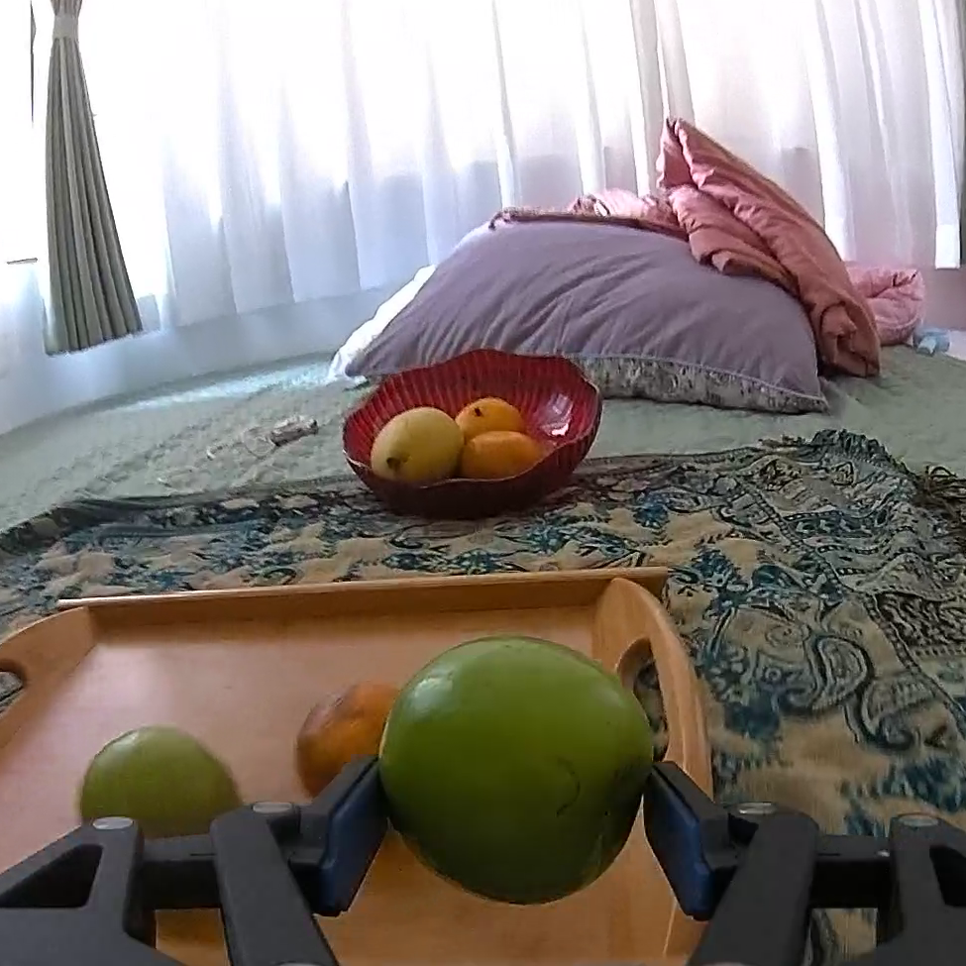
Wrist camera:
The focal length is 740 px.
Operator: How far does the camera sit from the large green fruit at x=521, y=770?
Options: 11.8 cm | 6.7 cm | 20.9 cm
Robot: 11.8 cm
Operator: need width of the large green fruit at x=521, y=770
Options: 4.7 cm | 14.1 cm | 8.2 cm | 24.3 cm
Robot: 4.7 cm
